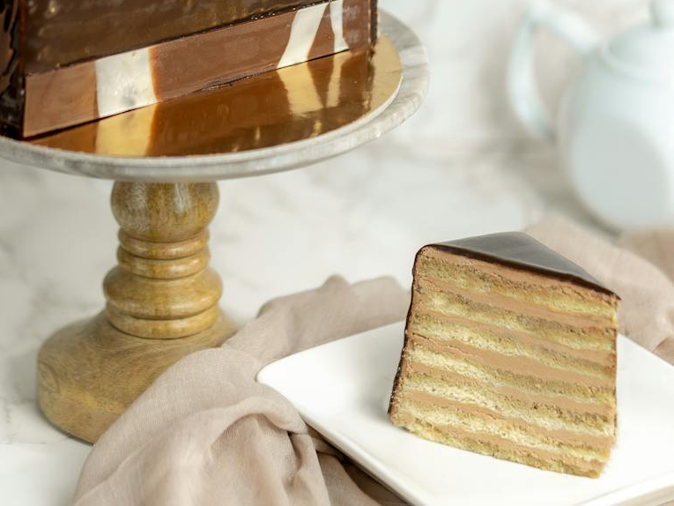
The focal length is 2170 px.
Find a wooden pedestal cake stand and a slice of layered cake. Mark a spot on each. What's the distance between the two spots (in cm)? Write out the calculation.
Wooden pedestal cake stand: pixel (184, 203), depth ≈ 106.2 cm
Slice of layered cake: pixel (509, 354), depth ≈ 99.0 cm
Difference across the image ≈ 16.3 cm
Depth difference = 106.2 - 99.0 = 7.2 cm
Total distance = √(difference across the image² + depth difference²) = √(16.3² + 7.2²) = 17.8 cm
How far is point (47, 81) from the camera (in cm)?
97.6
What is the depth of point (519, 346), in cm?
98.7
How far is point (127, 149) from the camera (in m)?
0.97
